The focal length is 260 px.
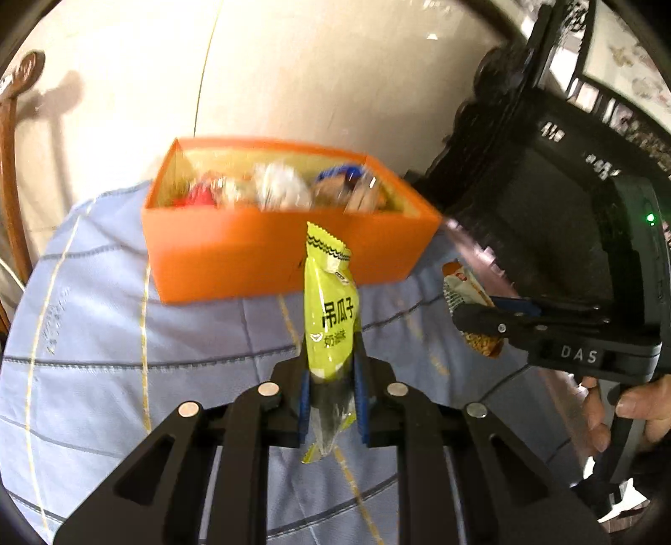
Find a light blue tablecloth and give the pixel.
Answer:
(103,377)

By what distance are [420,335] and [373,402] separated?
10.39 inches

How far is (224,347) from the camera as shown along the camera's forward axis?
0.222 meters

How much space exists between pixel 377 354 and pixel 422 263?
224 millimetres

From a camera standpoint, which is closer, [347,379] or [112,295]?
[347,379]

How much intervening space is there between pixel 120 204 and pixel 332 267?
41.8 cm

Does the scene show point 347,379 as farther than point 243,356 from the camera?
No

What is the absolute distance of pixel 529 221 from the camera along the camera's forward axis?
0.399m

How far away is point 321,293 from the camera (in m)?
0.092

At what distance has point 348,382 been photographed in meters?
0.096

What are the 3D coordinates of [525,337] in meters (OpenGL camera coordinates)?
(0.120, -0.040, -0.128)

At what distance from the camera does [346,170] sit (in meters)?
0.349

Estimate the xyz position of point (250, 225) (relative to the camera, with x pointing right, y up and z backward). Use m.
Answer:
(-0.070, 0.039, -0.204)

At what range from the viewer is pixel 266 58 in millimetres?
287

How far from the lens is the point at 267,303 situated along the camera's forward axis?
27.8cm

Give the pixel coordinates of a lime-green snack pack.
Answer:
(331, 319)

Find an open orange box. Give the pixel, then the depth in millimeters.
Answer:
(285, 252), 242 millimeters

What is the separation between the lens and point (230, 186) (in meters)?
0.249

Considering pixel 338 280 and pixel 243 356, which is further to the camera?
pixel 243 356

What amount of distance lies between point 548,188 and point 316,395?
1.749 ft
